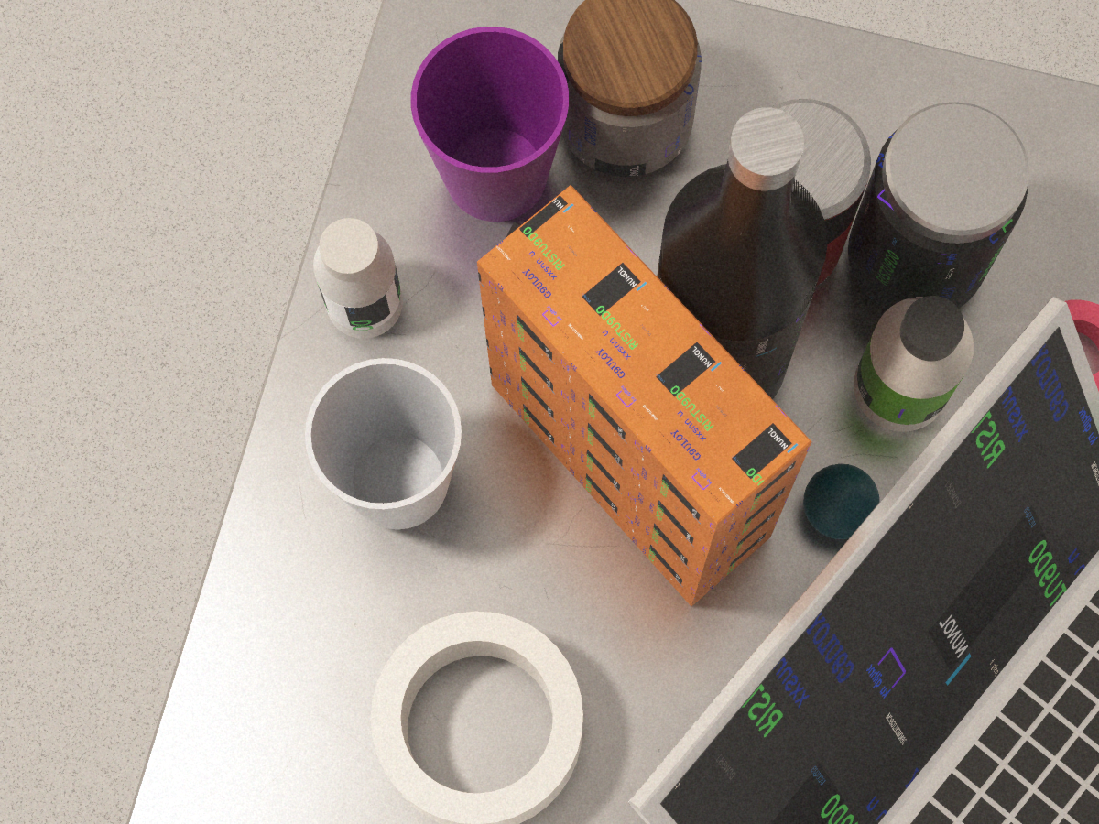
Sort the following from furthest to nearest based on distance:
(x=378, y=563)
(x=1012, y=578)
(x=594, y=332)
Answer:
(x=378, y=563) > (x=1012, y=578) > (x=594, y=332)

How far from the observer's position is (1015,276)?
1174mm

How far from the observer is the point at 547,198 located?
1.188 meters

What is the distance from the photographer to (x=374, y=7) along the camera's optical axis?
2.083m

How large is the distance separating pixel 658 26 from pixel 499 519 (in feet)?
0.896

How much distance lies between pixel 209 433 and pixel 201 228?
0.202 meters

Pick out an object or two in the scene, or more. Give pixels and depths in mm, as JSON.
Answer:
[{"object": "cup", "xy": [491, 118], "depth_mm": 1185}]

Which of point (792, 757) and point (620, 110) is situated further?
point (620, 110)

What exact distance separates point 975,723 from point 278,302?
1055 mm

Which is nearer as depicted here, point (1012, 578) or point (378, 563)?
point (1012, 578)

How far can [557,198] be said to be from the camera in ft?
3.193

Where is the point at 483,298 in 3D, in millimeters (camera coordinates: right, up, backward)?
(-32, 54, -1013)

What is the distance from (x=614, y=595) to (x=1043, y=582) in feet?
0.727

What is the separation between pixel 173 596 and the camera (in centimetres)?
192.8

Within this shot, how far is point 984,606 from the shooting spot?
105.5 cm

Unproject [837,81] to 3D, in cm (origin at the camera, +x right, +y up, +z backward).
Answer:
(16.3, 18.7, -120.6)

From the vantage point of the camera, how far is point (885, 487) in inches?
44.97

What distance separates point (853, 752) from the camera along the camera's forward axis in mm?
1027
